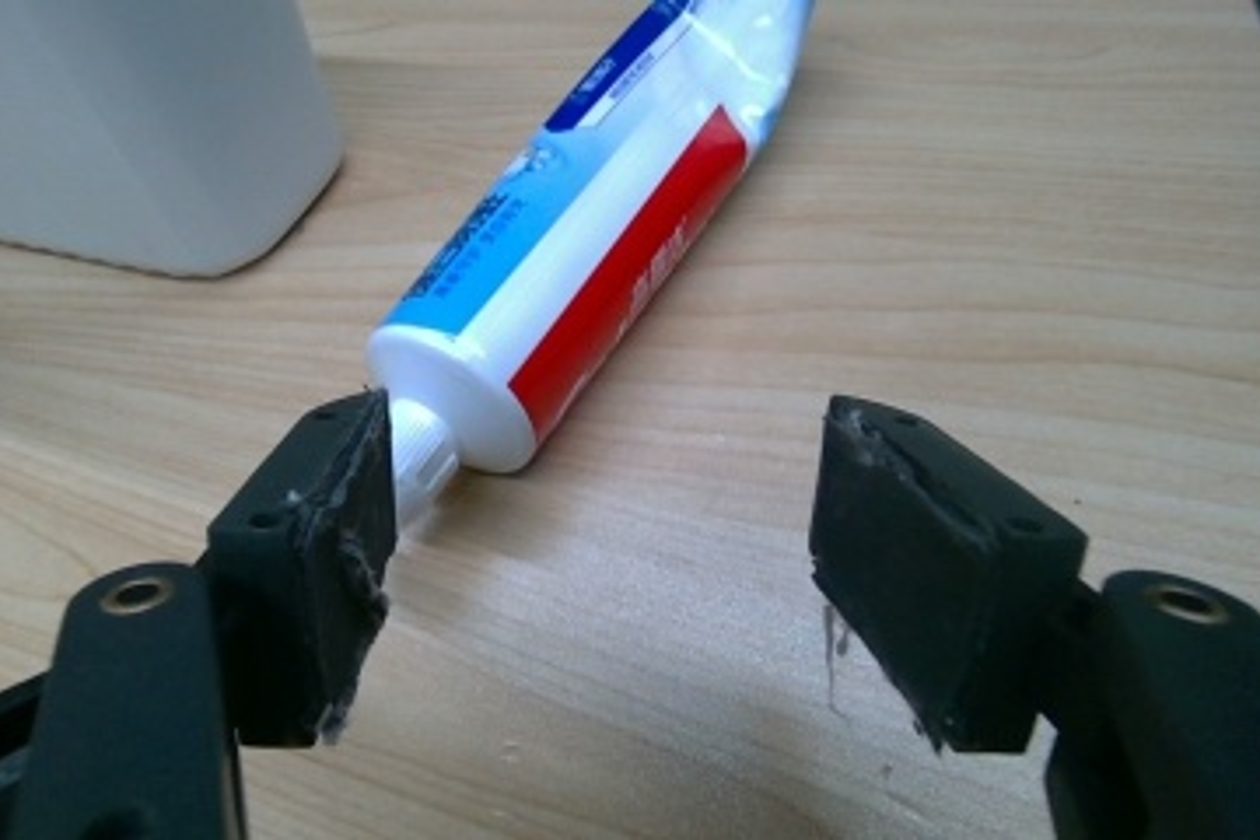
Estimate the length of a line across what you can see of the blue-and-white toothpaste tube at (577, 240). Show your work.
Real size: about 3.9 cm
Edge pixels: (502, 179), (649, 298)
Apparent size = sqrt((649 - 502)^2 + (298 - 179)^2) = 189 px
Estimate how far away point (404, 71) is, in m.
0.266
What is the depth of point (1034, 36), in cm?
22.9
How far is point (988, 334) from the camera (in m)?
0.164
